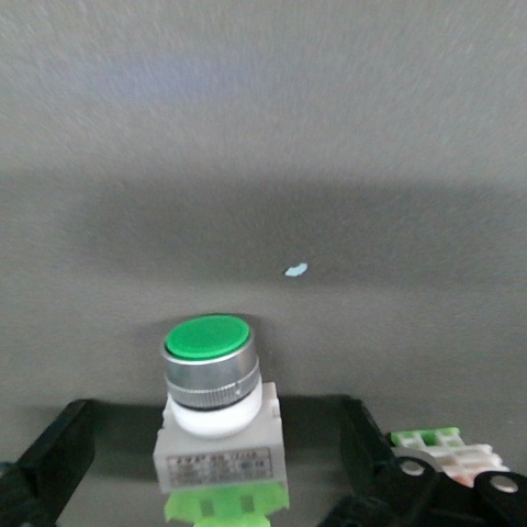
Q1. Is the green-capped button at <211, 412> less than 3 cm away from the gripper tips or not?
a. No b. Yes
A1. a

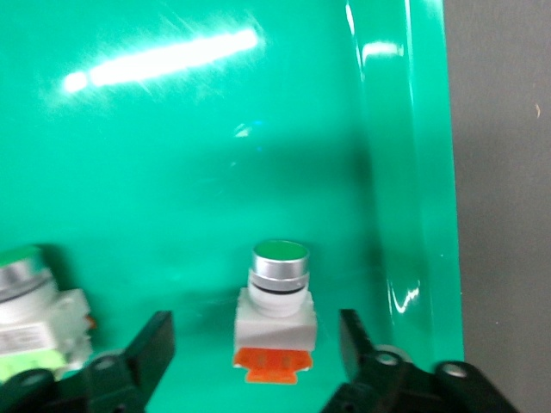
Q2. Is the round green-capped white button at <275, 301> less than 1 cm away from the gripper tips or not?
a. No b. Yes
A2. a

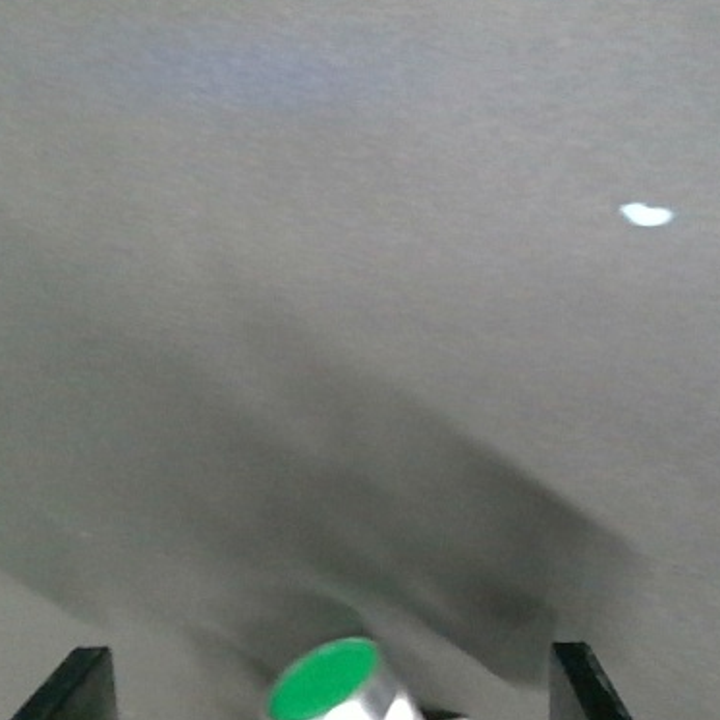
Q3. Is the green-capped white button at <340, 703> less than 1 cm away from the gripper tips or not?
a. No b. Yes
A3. a

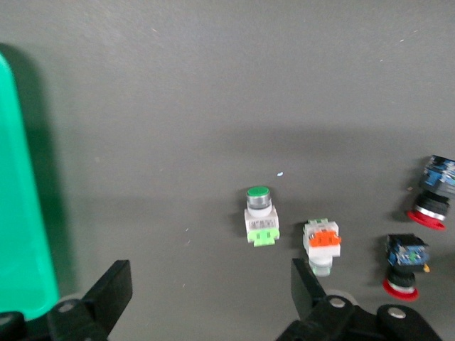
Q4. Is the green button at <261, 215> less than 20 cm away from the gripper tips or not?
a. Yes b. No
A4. a

